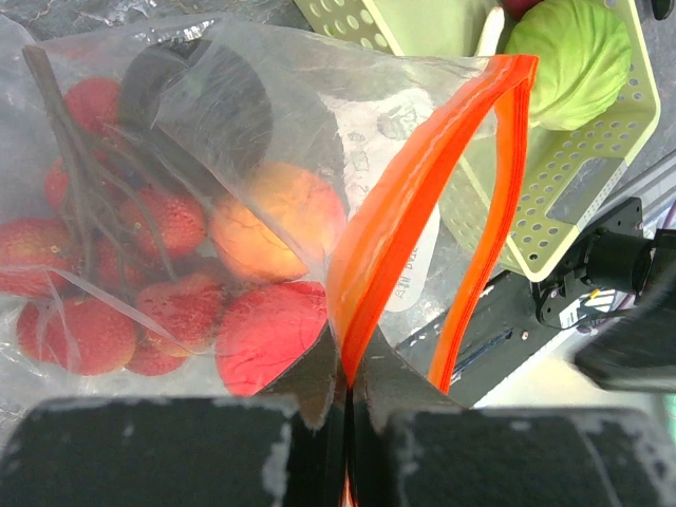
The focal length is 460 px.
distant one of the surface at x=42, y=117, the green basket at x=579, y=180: green basket at x=579, y=180
